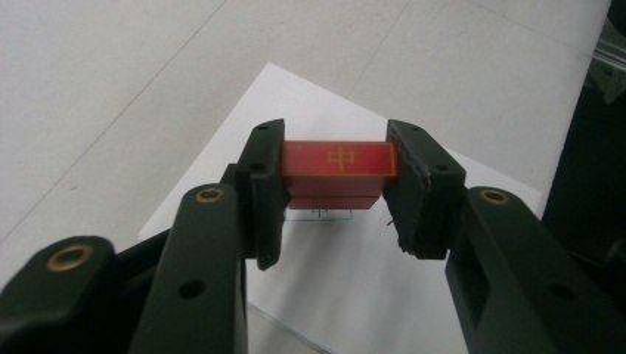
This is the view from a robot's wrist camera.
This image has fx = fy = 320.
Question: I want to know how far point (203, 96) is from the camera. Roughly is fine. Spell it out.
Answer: Six inches

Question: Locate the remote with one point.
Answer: No remote in view

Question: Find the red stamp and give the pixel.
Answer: (338, 168)

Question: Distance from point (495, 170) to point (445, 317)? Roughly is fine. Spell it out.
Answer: Three inches

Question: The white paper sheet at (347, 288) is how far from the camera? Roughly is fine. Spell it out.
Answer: Five inches

